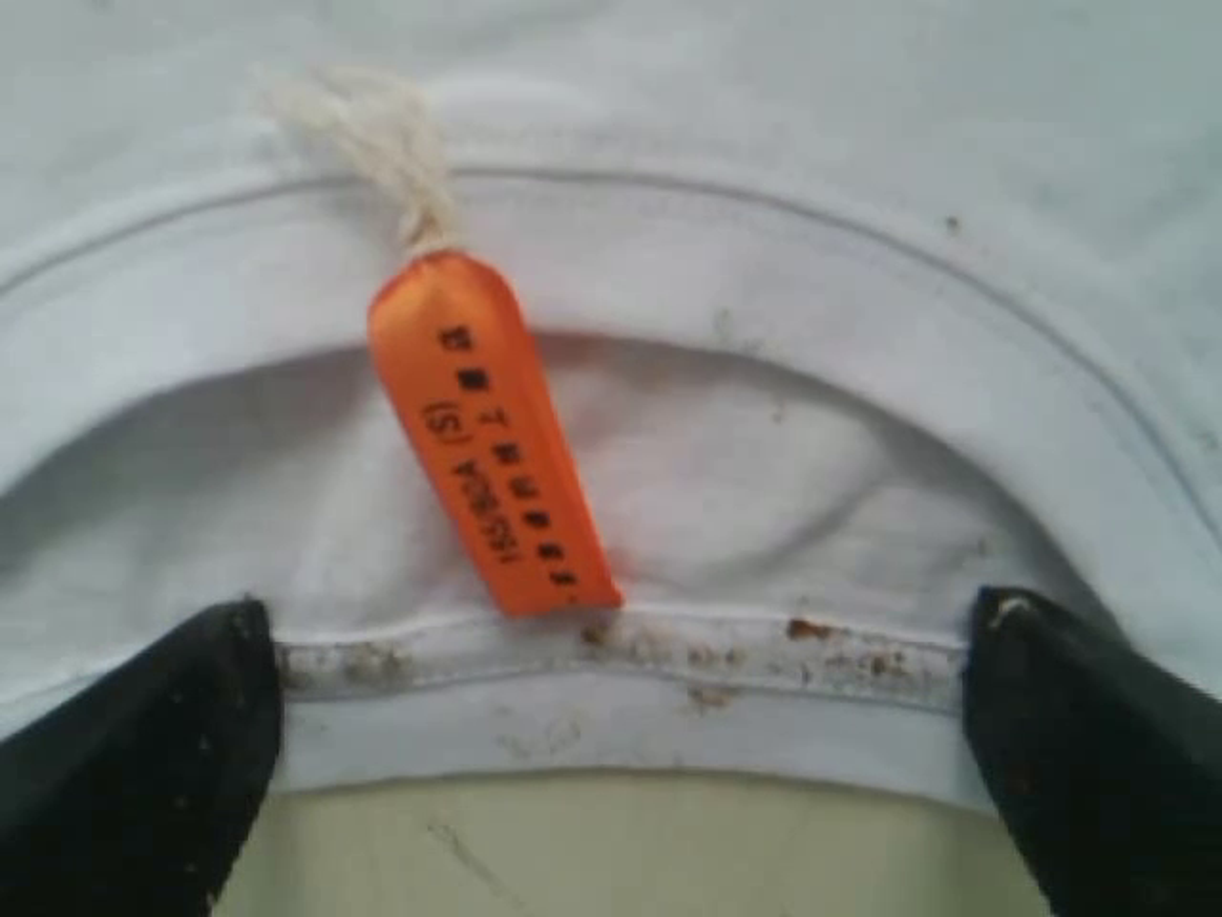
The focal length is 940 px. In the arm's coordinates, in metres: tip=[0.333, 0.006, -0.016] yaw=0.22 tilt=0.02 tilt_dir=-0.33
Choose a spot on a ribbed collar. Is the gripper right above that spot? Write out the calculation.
Ribbed collar: pixel (631, 692)
Spot straight below the gripper: (619, 650)
Gap right in the picture ≈ 0.002 m
Gap up in the picture ≈ -0.007 m
Picture right, in the arm's axes = (cos(yaw), sin(yaw)) = (cos(0.22), sin(0.22)) = (0.976, 0.218)
Picture up, in the arm's axes = (-sin(yaw), cos(yaw)) = (-0.218, 0.976)
Move = gap right · picture right + gap up · picture up = 0.002 · (0.976, 0.218) + (-0.007) · (-0.218, 0.976) = (0.003, -0.006) m
New position = tip + move = (0.333, 0.006) + (0.003, -0.006) = (0.336, 0.000) m
Distance to move = √(0.003² + (-0.006)²) = 0.007 m
Lined up (within 0.02 m)? 0.007 < 0.02, so yes
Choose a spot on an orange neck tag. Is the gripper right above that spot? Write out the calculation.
Orange neck tag: pixel (487, 440)
Spot straight below the gripper: (619, 650)
Gap right in the picture ≈ -0.014 m
Gap up in the picture ≈ 0.036 m
Picture right, in the arm's axes = (cos(yaw), sin(yaw)) = (cos(0.22), sin(0.22)) = (0.976, 0.218)
Picture up, in the arm's axes = (-sin(yaw), cos(yaw)) = (-0.218, 0.976)
Move = gap right · picture right + gap up · picture up = -0.014 · (0.976, 0.218) + 0.036 · (-0.218, 0.976) = (-0.022, 0.032) m
New position = tip + move = (0.333, 0.006) + (-0.022, 0.032) = (0.311, 0.038) m
Distance to move = √((-0.022)² + 0.032²) = 0.039 m
Lined up (within 0.02 m)? 0.039 ≥ 0.02, so no
